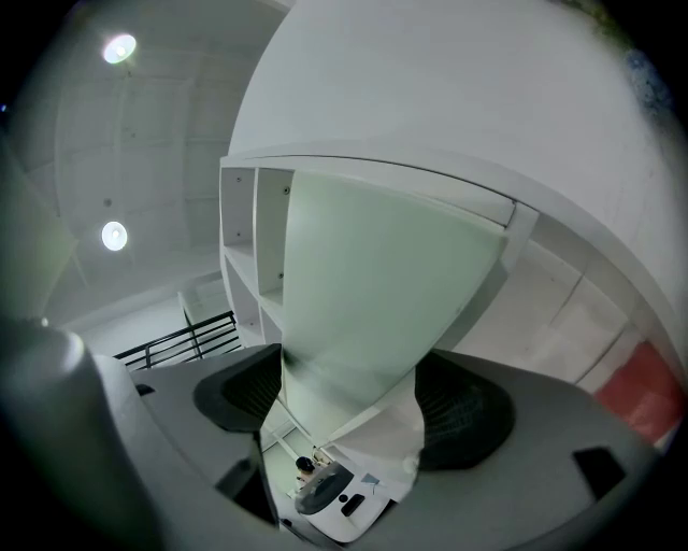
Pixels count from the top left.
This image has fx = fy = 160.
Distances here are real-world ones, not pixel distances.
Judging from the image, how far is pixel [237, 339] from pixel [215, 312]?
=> About 182.1 cm.
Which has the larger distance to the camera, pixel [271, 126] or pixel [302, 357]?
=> Pixel [271, 126].
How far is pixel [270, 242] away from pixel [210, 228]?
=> About 390.7 cm.
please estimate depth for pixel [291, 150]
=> About 15.2 cm.
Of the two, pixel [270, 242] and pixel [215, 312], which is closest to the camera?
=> Pixel [270, 242].
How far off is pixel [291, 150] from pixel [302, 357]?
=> About 20.0 cm.
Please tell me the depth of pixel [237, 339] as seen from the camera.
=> About 208.4 cm.
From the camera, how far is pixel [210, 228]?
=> About 287.7 cm.
